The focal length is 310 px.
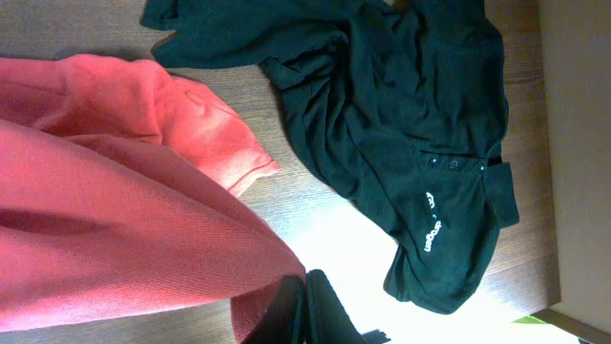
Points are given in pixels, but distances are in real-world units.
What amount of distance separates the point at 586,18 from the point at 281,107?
1.545ft

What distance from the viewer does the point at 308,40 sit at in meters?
0.357

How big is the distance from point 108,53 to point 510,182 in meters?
0.571

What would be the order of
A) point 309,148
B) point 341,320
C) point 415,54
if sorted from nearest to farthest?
1. point 341,320
2. point 309,148
3. point 415,54

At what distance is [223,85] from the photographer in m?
0.363

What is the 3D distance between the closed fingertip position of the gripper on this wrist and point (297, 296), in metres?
0.021

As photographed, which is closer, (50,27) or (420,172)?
(50,27)

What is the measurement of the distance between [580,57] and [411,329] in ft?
1.571

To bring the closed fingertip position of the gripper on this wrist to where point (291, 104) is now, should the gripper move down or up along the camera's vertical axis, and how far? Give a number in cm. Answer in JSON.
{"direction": "up", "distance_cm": 11.4}

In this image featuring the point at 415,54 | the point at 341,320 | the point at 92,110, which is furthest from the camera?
the point at 415,54

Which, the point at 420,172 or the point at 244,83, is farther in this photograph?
the point at 420,172

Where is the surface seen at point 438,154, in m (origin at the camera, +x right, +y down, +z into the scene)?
(0.195, -0.025, 0.445)

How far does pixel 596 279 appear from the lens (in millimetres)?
490

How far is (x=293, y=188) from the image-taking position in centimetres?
39.2

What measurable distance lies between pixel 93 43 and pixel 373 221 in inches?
15.32

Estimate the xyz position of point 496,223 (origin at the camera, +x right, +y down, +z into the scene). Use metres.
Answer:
(0.292, 0.078, 0.463)

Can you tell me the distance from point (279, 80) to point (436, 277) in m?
0.349

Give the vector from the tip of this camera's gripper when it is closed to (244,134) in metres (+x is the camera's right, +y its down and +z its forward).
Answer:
(-0.064, -0.076, 0.248)

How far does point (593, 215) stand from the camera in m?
0.481

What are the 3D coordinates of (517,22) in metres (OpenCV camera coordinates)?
(0.342, -0.237, 0.488)

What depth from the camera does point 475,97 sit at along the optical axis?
43.8 centimetres

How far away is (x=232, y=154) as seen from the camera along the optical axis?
335mm

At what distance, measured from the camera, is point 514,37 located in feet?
1.598

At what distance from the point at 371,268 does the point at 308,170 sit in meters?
0.165

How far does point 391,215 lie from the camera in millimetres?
424

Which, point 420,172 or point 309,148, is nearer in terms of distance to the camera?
point 309,148

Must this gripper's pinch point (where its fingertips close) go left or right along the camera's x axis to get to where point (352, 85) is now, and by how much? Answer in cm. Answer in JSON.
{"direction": "right", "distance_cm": 5.8}
